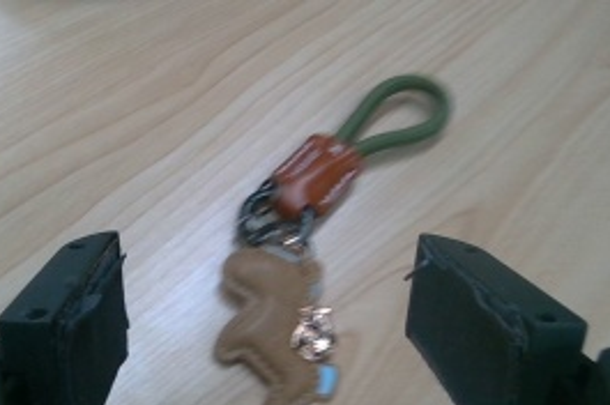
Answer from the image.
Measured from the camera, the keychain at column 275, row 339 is 0.165 meters away.
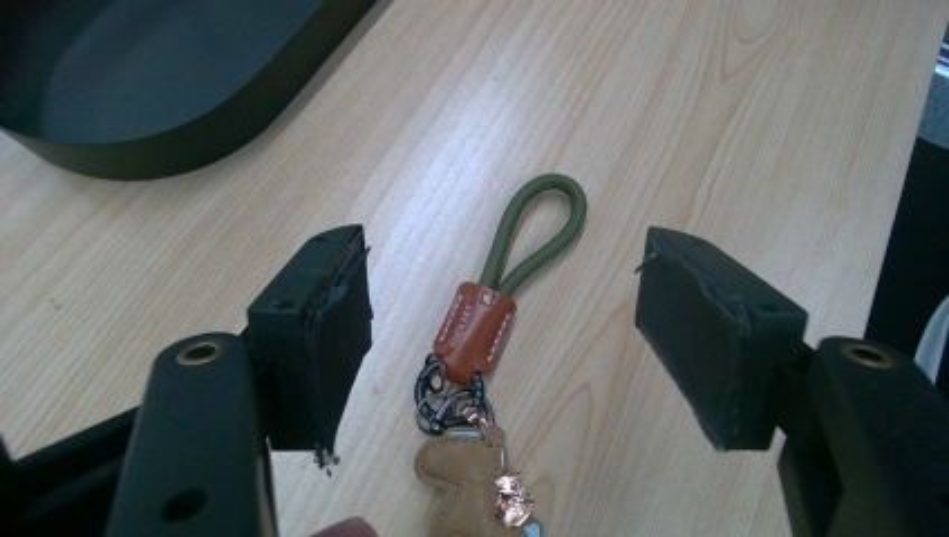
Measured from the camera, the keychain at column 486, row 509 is 0.178 meters away.
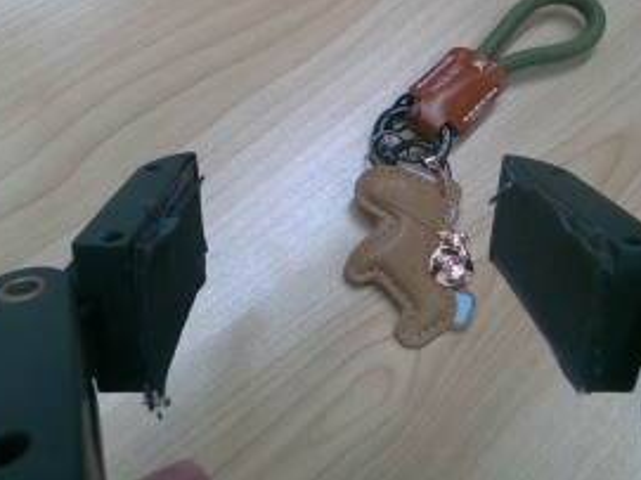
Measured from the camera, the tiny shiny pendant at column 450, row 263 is 0.163 meters away.
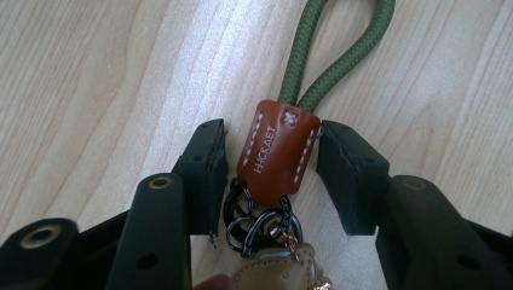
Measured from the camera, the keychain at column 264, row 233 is 0.105 meters away.
